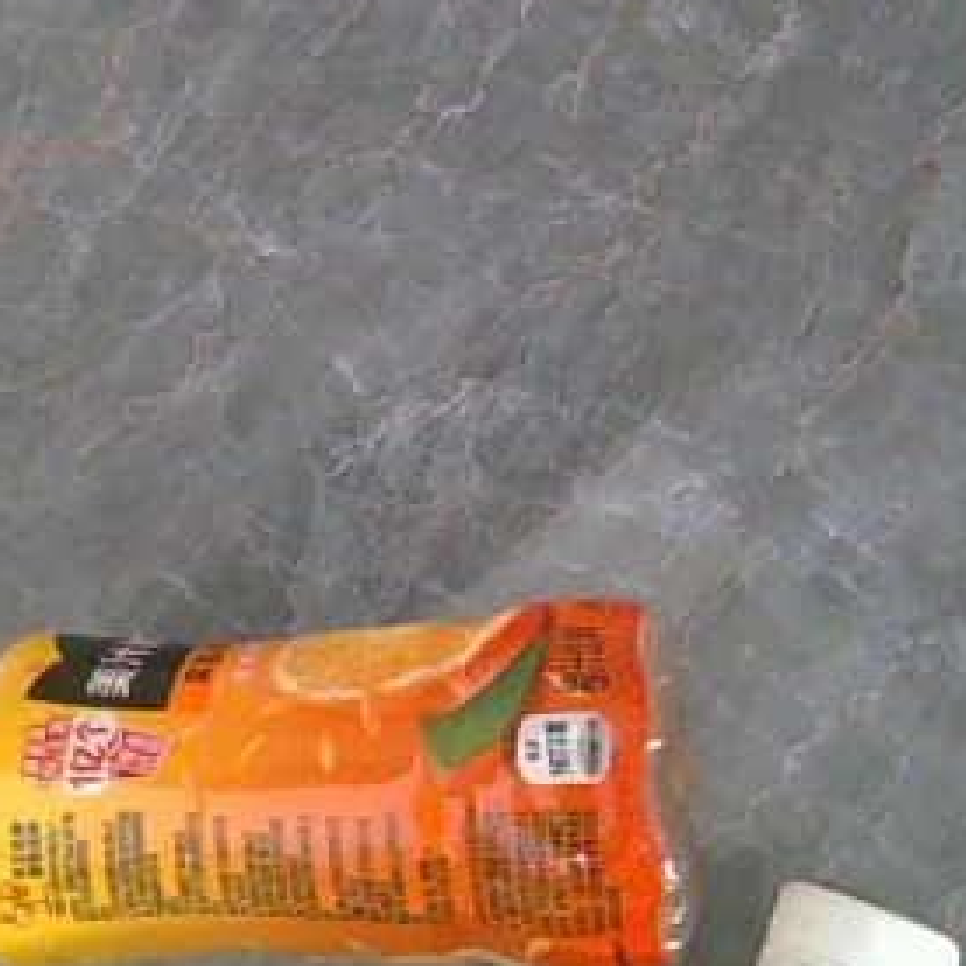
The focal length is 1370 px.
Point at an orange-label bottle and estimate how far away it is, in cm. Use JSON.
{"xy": [432, 789], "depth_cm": 22.4}
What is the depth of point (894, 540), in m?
0.283
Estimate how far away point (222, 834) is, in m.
0.232
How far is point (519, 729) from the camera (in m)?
0.222
